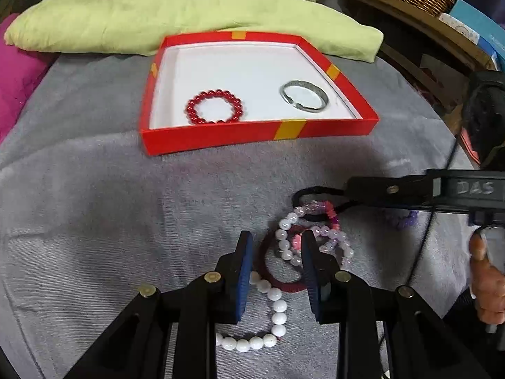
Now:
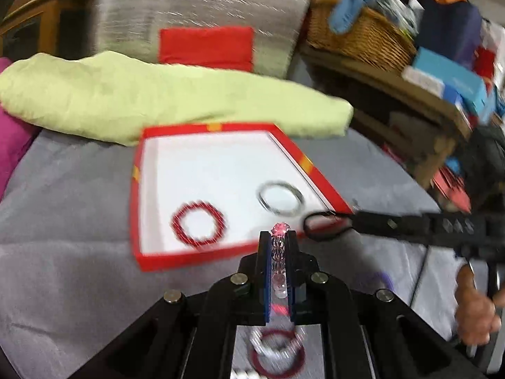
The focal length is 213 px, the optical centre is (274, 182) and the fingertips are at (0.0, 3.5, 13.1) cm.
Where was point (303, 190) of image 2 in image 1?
[328, 94]
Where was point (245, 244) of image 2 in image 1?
[264, 122]
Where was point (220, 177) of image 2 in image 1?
[242, 74]
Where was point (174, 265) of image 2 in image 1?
[183, 144]
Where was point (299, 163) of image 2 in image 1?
[326, 72]
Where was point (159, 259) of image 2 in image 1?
[167, 134]
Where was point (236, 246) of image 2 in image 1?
[254, 123]
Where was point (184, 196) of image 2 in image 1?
[202, 87]
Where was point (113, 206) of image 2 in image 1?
[126, 102]
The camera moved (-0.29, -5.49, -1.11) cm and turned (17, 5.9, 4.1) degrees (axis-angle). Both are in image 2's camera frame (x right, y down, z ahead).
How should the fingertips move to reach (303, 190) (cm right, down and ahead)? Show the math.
Same point in image 1: (328, 94)
Lens distortion: too large to triangulate
Depth ≈ 33.0 cm
Right of the camera = (x - centre x) · depth / focal length = (303 - 274) · 33.0 / 213 = 4.5 cm
Down from the camera = (y - centre y) · depth / focal length = (190 - 182) · 33.0 / 213 = 1.2 cm
From the fingertips = (right, down, depth) - fingertips = (4.5, 1.2, 33.0) - (0.0, 3.5, 13.1) = (4.5, -2.3, 19.9) cm
Between the fingers? no
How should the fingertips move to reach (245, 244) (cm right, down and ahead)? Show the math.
Same point in image 1: (264, 122)
Lens distortion: small
With the camera's turn undone = (264, 122) rotated by (-17, -5.9, -4.1) degrees = (241, 188)
Shift in y = 188 - 244 = -56 px
Pixels from centre = 188 - 182 = 6 px
Depth = (focal length · move down - pixels from centre · move ahead) / shift = (213 · (-5.49) - 6 · (-1.11)) / (-56) = (-1169.37 - (-6.66)) / (-56) = -1162.71 / (-56) = 20.8 cm
Right of the camera ≈ -2.9 cm
Down from the camera ≈ 6.2 cm
From the fingertips = (right, down, depth) - fingertips = (-2.9, 6.2, 20.8) - (0.0, 3.5, 13.1) = (-2.9, 2.7, 7.7) cm
Between the fingers? no
